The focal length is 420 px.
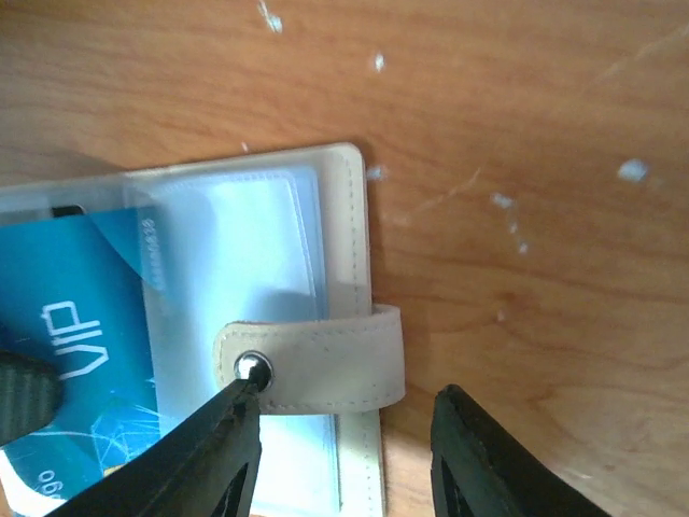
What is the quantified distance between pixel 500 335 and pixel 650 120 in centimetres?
5.7

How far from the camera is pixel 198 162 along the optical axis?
0.12 metres

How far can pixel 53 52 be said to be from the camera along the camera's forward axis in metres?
0.14

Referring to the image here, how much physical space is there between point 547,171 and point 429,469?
8.0 cm

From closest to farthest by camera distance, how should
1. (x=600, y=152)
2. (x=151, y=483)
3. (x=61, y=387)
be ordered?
(x=151, y=483)
(x=600, y=152)
(x=61, y=387)

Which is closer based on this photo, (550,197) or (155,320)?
(550,197)

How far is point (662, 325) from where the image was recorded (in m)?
0.09

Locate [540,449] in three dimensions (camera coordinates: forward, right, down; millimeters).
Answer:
(101, 48, 47)

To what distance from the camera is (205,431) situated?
0.223ft

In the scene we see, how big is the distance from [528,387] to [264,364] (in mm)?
63

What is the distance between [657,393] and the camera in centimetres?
9.3

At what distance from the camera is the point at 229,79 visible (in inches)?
4.60

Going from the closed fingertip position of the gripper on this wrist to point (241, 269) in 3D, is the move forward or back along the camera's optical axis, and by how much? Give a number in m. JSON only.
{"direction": "forward", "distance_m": 0.021}

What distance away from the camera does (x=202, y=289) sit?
0.12 meters

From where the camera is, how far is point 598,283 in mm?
94

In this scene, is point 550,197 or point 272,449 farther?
point 272,449

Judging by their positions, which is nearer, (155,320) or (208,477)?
(208,477)

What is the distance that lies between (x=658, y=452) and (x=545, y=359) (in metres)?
0.03

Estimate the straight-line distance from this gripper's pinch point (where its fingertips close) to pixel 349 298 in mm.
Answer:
26

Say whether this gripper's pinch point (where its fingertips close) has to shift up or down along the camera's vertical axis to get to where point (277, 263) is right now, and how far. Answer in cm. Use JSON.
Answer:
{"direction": "up", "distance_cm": 3.1}

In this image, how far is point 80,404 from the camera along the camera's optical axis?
11.6cm

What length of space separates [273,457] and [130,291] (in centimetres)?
6.3

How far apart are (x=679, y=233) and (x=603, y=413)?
0.04 m

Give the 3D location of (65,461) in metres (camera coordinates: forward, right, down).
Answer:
(0.118, -0.079, 0.058)

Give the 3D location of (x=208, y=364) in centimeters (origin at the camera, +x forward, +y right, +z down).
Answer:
(12.3, -4.0, 3.2)

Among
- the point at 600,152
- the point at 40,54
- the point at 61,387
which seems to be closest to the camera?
the point at 600,152

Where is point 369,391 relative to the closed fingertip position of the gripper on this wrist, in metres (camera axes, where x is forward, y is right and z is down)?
(0.003, 0.005, -0.001)
